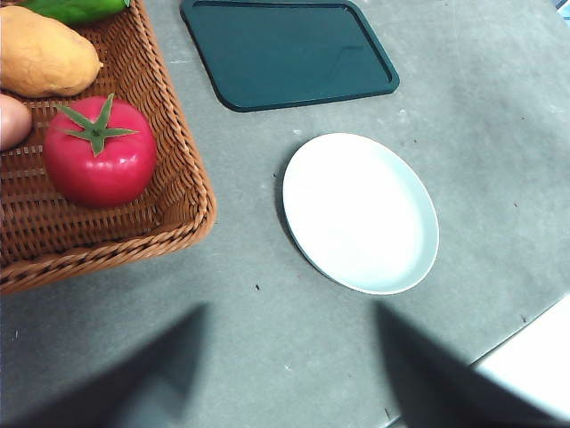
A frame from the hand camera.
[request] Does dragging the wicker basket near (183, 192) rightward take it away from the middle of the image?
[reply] No.
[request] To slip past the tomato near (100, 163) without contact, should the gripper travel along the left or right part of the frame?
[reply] Right.
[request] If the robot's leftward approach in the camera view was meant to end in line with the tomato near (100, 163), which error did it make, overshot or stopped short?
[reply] Stopped short.
